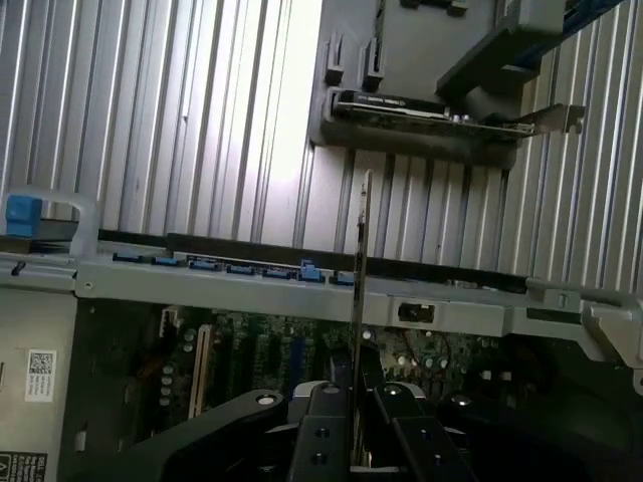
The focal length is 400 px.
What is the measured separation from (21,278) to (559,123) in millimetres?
340

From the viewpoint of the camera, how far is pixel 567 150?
0.405 meters

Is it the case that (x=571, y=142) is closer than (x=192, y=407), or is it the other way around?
(x=192, y=407)

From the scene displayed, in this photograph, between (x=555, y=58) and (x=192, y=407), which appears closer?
(x=192, y=407)

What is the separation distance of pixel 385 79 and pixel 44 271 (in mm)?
313

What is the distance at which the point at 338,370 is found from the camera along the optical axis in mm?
133

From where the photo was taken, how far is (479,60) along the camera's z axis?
0.304m

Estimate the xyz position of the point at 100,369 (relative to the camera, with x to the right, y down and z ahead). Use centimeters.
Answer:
(-13.3, 7.5, 23.7)

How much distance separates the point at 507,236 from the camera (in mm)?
396

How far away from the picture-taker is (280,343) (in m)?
0.356

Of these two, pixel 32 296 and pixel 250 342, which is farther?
pixel 250 342

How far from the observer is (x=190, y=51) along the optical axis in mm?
359

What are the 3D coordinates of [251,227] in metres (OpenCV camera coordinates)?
(-0.064, -0.017, 0.367)

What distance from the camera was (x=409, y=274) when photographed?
1.207 feet

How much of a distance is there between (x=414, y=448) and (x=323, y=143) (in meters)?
0.322

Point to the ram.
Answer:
(362,252)

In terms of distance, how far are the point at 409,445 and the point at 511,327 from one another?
18.5 centimetres

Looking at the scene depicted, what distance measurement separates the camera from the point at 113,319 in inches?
9.69
